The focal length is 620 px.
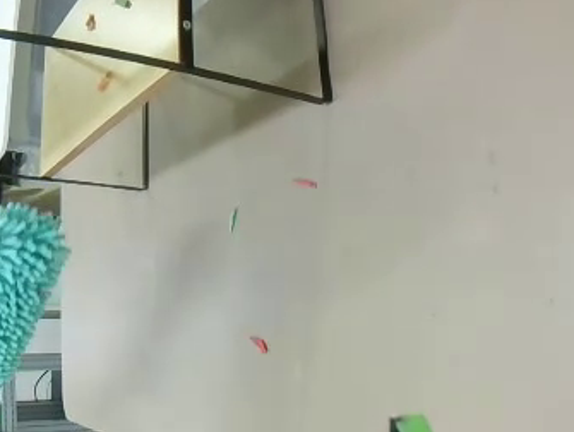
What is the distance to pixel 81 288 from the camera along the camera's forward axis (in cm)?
108.6

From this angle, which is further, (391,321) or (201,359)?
(201,359)

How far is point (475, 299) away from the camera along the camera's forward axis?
43.7 centimetres

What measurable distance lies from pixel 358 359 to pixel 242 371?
181 millimetres

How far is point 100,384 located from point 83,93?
54.4 cm

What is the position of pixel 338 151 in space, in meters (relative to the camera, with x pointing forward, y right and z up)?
(0.569, 0.048, 0.059)

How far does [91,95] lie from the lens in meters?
0.642

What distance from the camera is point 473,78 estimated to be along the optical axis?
0.452 meters

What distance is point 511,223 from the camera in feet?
1.373

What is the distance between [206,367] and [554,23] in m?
0.535

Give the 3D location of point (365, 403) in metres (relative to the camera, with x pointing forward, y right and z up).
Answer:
(0.513, 0.071, -0.160)

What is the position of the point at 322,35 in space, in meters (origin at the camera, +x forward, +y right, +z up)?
(0.592, 0.038, 0.178)

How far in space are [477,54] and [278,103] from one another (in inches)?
9.85

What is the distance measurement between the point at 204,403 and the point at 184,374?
0.060 metres

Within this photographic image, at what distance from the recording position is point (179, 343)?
77.8cm

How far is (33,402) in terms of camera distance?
2.464 metres

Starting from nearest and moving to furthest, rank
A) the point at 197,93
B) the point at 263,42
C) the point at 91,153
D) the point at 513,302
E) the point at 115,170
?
the point at 513,302
the point at 263,42
the point at 197,93
the point at 115,170
the point at 91,153

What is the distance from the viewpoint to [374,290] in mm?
520

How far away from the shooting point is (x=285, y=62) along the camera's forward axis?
640 mm

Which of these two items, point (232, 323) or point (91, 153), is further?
point (91, 153)

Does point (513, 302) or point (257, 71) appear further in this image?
point (257, 71)

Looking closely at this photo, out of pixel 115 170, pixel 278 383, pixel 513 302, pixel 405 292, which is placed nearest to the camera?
pixel 513 302

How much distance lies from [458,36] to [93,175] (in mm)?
774
